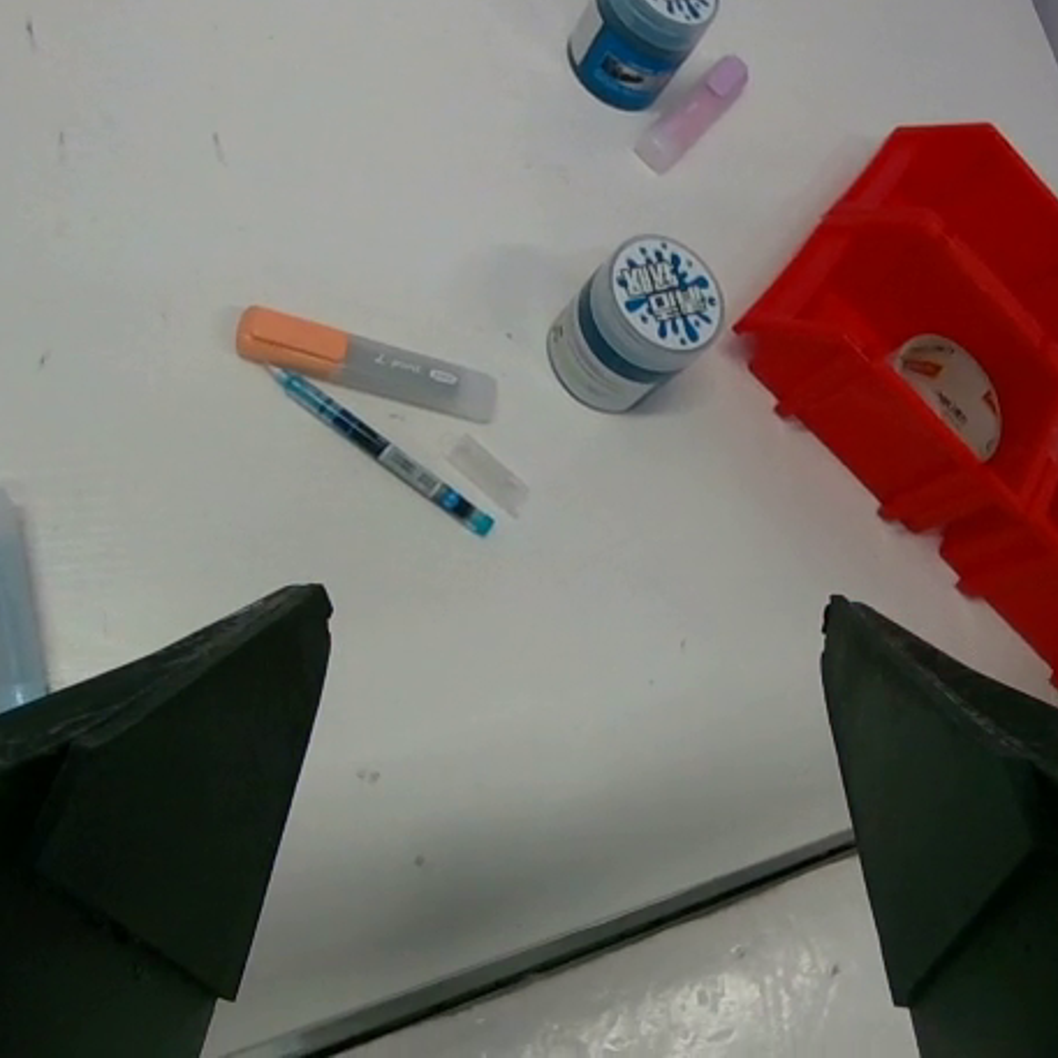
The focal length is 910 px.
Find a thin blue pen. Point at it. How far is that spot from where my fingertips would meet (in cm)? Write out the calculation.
Where the fingertips would meet: at (569, 612), depth: about 14.9 cm
Thin blue pen: at (295, 385), depth: about 39.8 cm
Ahead = object depth - fingertip depth = 39.8 - 14.9 = 24.9 cm
Right of the fingertips: about -13.0 cm
Down from the fingertips: about -7.1 cm
Total distance = sqrt(ahead^2 + right^2 + down^2) = sqrt(24.9^2 + (-13.0)^2 + (-7.1)^2) = 29.0 cm
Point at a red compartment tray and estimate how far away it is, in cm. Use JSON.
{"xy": [980, 269], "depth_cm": 52.3}
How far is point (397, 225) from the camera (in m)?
0.45
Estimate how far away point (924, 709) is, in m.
0.10
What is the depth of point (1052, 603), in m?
0.52
